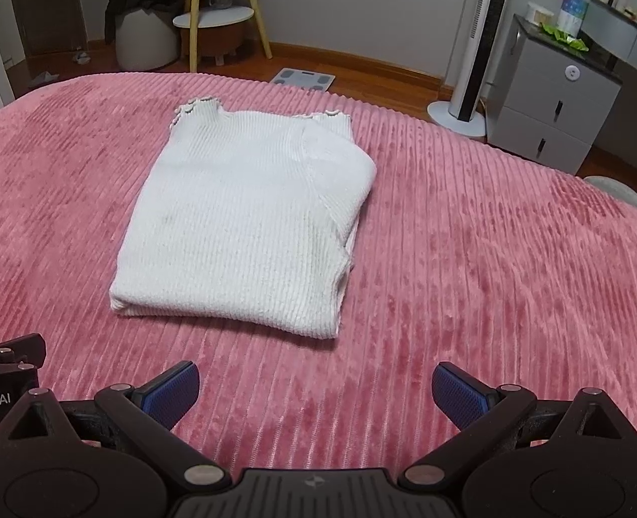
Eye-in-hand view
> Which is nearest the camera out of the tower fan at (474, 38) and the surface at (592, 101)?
the surface at (592, 101)
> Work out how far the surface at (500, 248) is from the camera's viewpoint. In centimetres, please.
34.6 cm
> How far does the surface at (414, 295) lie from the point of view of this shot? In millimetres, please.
306 mm
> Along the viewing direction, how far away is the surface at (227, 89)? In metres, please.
0.506 m
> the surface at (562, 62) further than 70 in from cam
no
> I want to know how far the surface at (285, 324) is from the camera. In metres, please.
0.257 m
